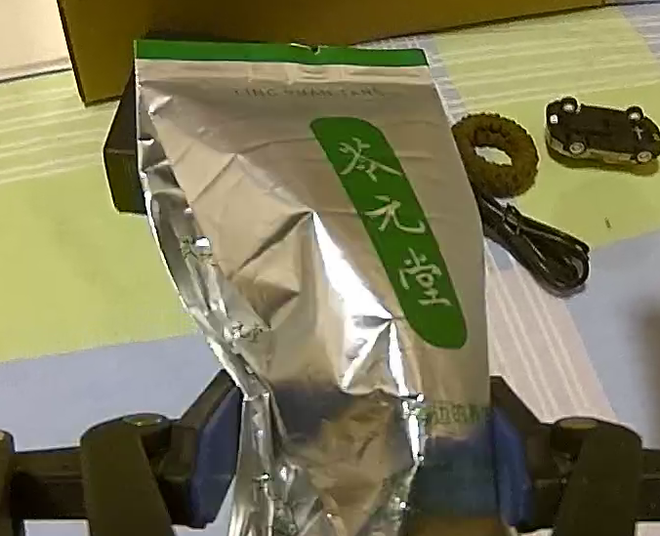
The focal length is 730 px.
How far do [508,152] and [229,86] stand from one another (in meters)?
0.238

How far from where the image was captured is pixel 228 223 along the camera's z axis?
0.466 feet

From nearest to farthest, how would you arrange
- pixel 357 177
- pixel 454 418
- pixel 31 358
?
pixel 454 418 → pixel 357 177 → pixel 31 358

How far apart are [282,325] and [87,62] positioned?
25.7cm

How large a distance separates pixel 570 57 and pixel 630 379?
0.208 metres

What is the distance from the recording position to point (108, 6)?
31.1 cm

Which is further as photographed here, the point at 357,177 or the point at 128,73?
the point at 128,73

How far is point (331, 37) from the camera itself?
1.254ft

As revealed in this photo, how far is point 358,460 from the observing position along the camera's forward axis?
125 mm

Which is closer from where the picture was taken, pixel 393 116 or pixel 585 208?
pixel 393 116

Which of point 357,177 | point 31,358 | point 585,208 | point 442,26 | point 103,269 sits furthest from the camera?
point 442,26

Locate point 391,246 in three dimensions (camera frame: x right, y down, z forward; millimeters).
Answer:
(12, -4, 139)

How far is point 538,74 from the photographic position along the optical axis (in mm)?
401

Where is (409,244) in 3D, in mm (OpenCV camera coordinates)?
(15, -5, 142)

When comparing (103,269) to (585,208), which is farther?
(585,208)

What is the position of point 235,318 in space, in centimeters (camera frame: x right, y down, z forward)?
(-1.8, 1.0, 13.8)

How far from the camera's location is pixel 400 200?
0.148 meters

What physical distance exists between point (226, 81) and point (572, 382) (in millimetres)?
214

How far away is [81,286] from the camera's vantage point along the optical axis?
12.17 inches

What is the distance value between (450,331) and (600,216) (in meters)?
0.250

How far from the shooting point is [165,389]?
289mm

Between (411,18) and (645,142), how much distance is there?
0.484 ft

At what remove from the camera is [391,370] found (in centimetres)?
12.6
